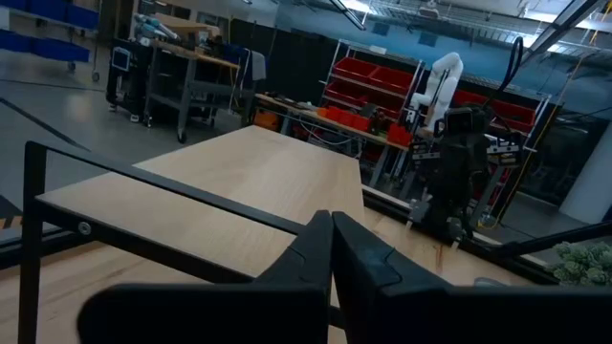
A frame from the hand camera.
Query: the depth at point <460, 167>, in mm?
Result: It's roughly 539 millimetres from the lens.
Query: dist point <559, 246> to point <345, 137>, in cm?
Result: Close to 301.0 centimetres.
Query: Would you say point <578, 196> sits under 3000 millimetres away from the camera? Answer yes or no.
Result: No.
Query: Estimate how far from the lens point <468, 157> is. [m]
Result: That's 0.518 metres.
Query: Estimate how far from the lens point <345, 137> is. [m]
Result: It's 3.536 metres away.
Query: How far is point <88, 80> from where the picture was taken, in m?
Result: Depth: 4.529 metres.
